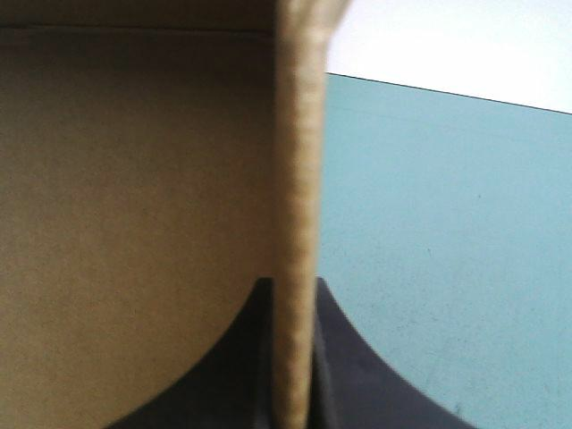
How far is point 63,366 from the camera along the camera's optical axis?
19.0 centimetres

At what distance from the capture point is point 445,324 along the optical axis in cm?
42.4

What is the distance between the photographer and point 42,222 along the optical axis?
0.19 m

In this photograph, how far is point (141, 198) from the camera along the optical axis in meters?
0.18

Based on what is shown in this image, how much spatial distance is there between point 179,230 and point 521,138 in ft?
1.58

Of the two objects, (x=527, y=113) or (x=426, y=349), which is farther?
(x=527, y=113)

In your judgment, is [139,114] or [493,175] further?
[493,175]

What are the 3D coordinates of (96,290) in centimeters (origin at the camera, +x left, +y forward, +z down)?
(7.9, 18.8, 4.1)

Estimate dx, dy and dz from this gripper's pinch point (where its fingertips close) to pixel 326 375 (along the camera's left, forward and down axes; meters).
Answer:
(-0.006, -0.048, -0.002)

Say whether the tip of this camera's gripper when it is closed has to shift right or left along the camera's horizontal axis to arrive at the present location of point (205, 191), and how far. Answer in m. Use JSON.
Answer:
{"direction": "left", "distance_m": 0.034}

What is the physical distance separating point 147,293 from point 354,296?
288mm

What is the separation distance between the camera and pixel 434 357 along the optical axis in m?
0.41

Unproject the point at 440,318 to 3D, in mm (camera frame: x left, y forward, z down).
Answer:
(-149, 427, 120)

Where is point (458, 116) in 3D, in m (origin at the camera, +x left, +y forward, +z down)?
(-0.213, 0.546, -0.095)

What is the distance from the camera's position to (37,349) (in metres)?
0.19

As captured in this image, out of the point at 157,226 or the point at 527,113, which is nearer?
the point at 157,226

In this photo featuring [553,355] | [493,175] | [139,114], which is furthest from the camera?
[493,175]

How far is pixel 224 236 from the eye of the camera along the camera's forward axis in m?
0.18

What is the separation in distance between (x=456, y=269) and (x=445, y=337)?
7.0 centimetres

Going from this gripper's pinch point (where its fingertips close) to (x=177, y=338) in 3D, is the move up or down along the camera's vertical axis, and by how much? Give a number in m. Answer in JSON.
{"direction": "down", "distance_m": 0.028}

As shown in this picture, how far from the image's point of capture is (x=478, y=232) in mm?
469

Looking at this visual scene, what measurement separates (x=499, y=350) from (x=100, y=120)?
15.66 inches

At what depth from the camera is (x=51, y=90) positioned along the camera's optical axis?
0.594 ft

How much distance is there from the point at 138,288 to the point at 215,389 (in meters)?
0.13

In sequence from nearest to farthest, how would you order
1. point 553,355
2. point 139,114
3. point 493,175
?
point 139,114 → point 553,355 → point 493,175

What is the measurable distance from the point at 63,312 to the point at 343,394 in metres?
0.16

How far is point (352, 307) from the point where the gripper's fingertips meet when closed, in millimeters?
327
